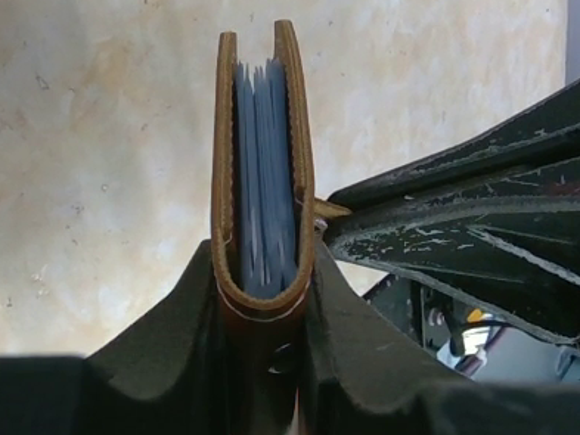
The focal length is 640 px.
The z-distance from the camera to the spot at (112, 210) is 243 millimeters.
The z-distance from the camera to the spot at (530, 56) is 575 millimeters.
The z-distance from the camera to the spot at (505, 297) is 182 millimeters.
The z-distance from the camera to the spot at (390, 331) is 92 millimeters.
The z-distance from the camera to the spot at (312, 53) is 323 millimeters.
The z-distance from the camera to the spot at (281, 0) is 296 millimeters.
